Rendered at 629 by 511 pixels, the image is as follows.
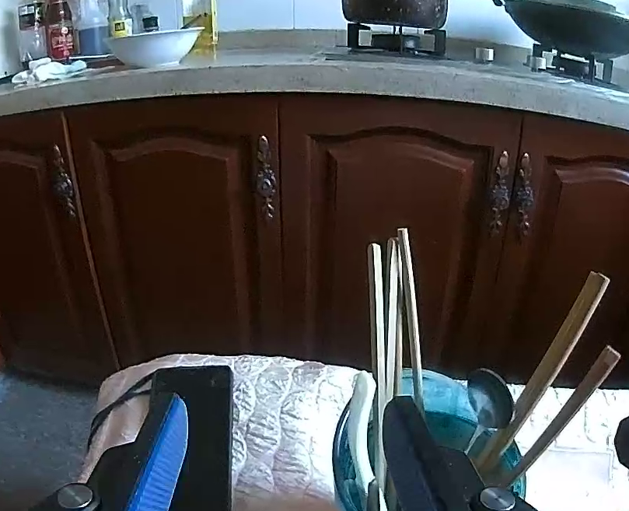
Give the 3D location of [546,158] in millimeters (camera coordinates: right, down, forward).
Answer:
(395, -171, 741)

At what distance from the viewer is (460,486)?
8.6cm

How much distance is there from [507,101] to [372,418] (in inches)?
23.51

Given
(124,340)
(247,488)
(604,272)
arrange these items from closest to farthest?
(247,488) → (604,272) → (124,340)

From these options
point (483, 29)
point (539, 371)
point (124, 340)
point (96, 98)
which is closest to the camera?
point (539, 371)

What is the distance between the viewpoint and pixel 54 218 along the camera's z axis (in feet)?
2.888

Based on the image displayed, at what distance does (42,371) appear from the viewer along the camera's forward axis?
3.655 ft

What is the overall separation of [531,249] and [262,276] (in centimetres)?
50.6

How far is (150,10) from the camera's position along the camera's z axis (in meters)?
1.067

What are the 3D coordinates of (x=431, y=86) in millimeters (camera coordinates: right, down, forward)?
(181, -261, 694)

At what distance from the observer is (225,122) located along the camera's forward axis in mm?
769

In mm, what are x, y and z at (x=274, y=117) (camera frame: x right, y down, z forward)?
(-62, -224, 757)

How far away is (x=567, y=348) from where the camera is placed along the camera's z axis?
24.7 cm

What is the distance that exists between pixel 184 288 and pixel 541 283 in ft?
2.298

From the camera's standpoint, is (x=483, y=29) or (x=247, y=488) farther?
(x=483, y=29)

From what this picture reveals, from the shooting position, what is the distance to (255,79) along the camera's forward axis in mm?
715

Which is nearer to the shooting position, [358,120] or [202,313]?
[358,120]

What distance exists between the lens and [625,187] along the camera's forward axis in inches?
29.14

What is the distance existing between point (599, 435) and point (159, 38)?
2.812ft

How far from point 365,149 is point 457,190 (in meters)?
0.171

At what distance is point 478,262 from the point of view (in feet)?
2.769

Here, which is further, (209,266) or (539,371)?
(209,266)

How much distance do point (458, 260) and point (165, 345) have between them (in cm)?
64.0
